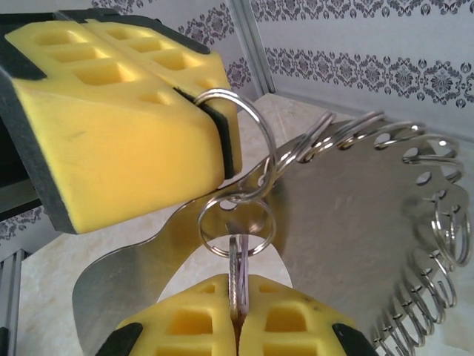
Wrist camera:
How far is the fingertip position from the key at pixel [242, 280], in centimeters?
Looks like 2 centimeters.
